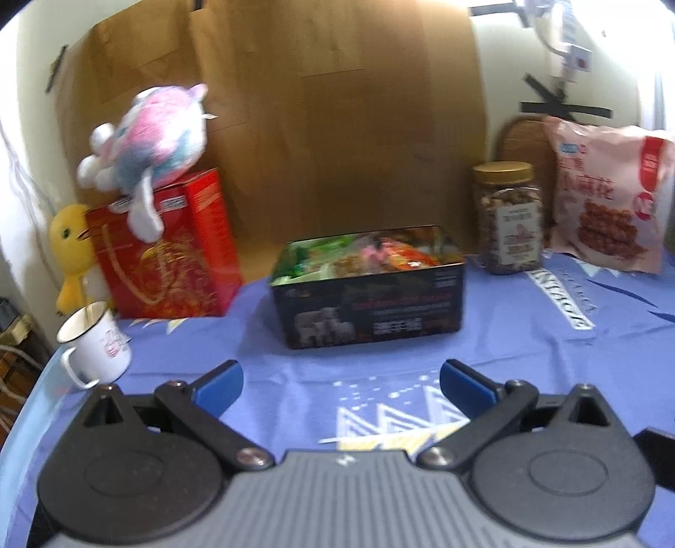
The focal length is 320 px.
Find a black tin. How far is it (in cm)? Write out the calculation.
Position in the image: (371, 312)
Edge pixels: (274, 300), (463, 275)
Apparent size = sqrt((463 - 274)^2 + (300 - 275)^2) = 191 px
Actual size: about 19.9 cm
Depth = focal length * actual size / apparent size = 320 * 19.9 / 191 = 33.3 cm
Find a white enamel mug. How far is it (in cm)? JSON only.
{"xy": [97, 337], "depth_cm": 30.1}
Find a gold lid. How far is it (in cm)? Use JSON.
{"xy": [503, 173], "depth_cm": 37.1}
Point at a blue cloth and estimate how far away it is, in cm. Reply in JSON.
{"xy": [527, 350], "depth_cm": 29.1}
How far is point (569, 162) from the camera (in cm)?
37.6
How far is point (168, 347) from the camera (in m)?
0.37
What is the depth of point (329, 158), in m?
0.44
